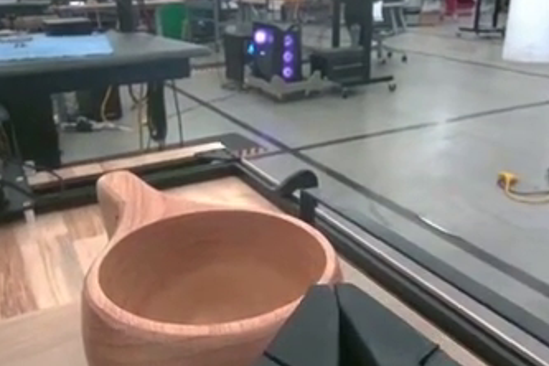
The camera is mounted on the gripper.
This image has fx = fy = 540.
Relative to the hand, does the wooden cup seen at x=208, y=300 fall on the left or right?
Left.
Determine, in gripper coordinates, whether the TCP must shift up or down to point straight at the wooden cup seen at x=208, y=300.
Down.
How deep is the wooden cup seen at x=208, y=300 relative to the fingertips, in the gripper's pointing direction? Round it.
10 centimetres.
